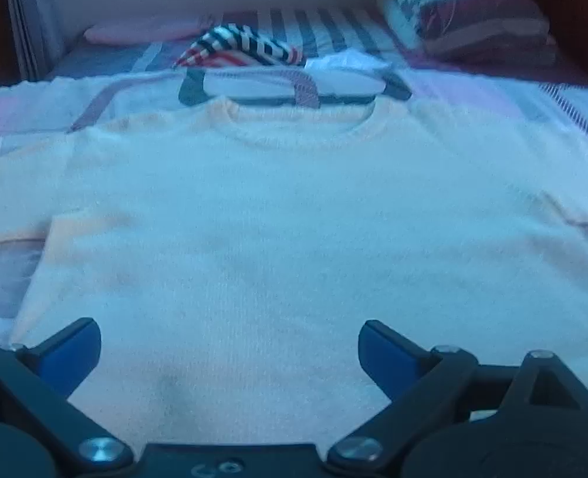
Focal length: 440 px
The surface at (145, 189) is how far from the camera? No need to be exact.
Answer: Around 31 cm.
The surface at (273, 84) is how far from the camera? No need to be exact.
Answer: Around 47 cm.
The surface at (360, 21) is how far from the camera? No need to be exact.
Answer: Around 158 cm.
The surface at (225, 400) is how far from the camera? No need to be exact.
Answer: Around 19 cm.
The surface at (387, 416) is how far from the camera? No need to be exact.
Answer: Around 7 cm.
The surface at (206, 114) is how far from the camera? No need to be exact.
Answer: Around 40 cm.
